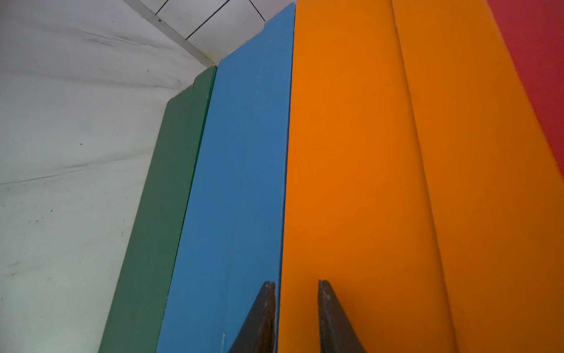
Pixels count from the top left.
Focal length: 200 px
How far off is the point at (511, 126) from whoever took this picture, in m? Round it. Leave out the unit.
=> 0.08
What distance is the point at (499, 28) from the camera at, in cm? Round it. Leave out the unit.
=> 9
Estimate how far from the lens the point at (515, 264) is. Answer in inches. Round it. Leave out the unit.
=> 3
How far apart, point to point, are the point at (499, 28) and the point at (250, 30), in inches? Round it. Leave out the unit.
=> 14
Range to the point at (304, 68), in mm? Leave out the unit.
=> 164
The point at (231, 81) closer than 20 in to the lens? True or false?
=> True
